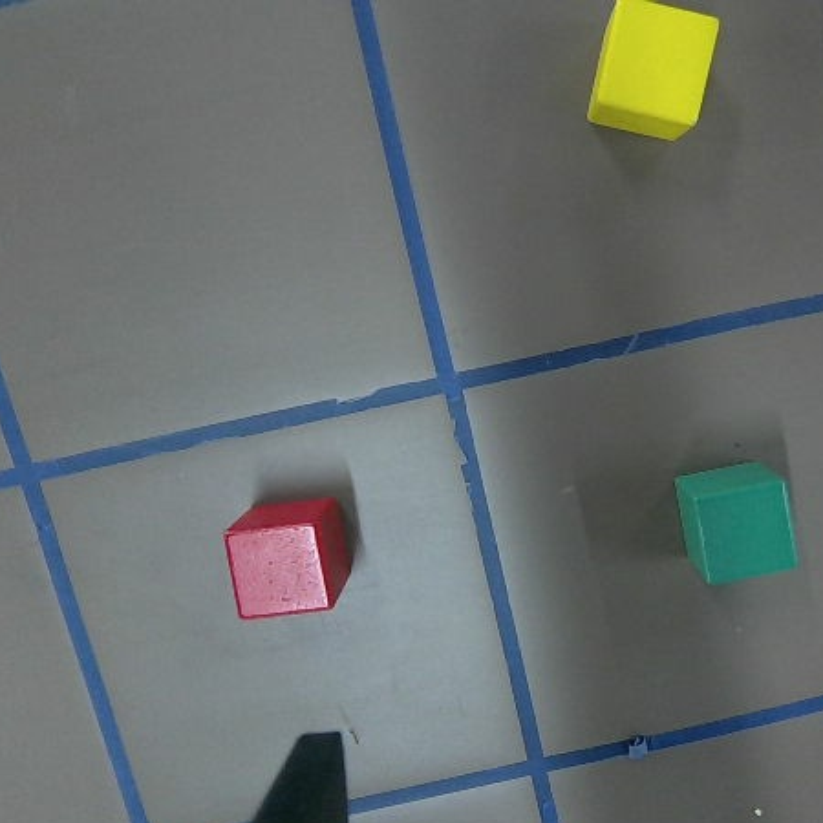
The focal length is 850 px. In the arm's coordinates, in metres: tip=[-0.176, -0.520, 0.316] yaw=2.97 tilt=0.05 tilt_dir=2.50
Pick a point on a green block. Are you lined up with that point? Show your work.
Green block: at (736, 513)
Going straight down, the gripper lands at: (529, 464)
Error right in the picture ≈ 0.106 m
Error up in the picture ≈ -0.021 m
Picture right, in the arm's axes = (cos(yaw), sin(yaw)) = (cos(2.97), sin(2.97)) = (-0.985, 0.171)
Picture up, in the arm's axes = (-sin(yaw), cos(yaw)) = (-0.171, -0.985)
Move = error right × picture right + error up × picture up = 0.106 × (-0.985, 0.171) + (-0.021) × (-0.171, -0.985) = (-0.101, 0.039) m
Goal = tip + move = (-0.176, -0.520) + (-0.101, 0.039) = (-0.277, -0.481) m
Length of the move = √((-0.101)² + 0.039²) = 0.108 m
Lined up (within 0.02 m)? 0.108 ≥ 0.02, so no
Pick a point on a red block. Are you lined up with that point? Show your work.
Red block: at (289, 553)
Going straight down, the gripper lands at: (529, 464)
Error right in the picture ≈ -0.126 m
Error up in the picture ≈ -0.035 m
Picture right, in the arm's axes = (cos(yaw), sin(yaw)) = (cos(2.97), sin(2.97)) = (-0.985, 0.171)
Picture up, in the arm's axes = (-sin(yaw), cos(yaw)) = (-0.171, -0.985)
Move = error right × picture right + error up × picture up = -0.126 × (-0.985, 0.171) + (-0.035) × (-0.171, -0.985) = (0.130, 0.013) m
Goal = tip + move = (-0.176, -0.520) + (0.130, 0.013) = (-0.046, -0.507) m
Length of the move = √(0.130² + 0.013²) = 0.131 m
Lined up (within 0.02 m)? 0.131 ≥ 0.02, so no
